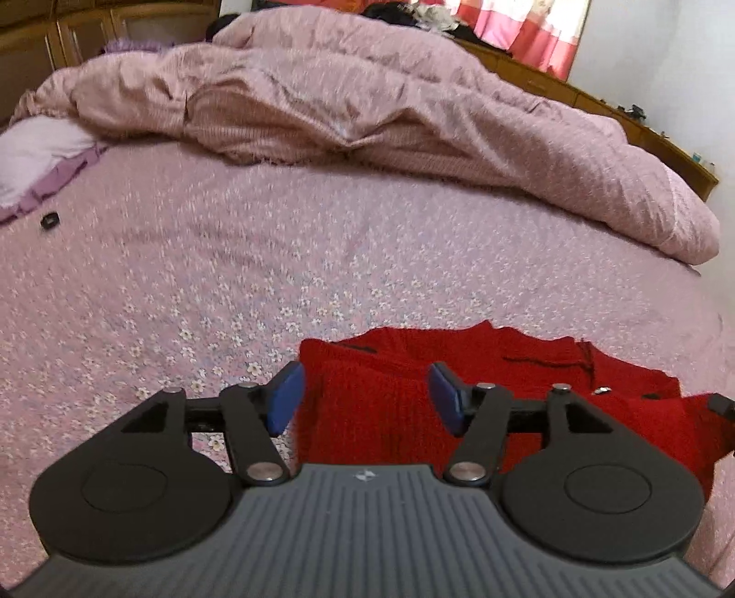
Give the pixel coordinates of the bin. Not found.
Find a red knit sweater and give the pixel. (506, 368)
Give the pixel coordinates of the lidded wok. Not in frame.
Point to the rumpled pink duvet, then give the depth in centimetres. (368, 101), 55 cm
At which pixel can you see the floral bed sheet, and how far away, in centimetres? (230, 285), 32 cm
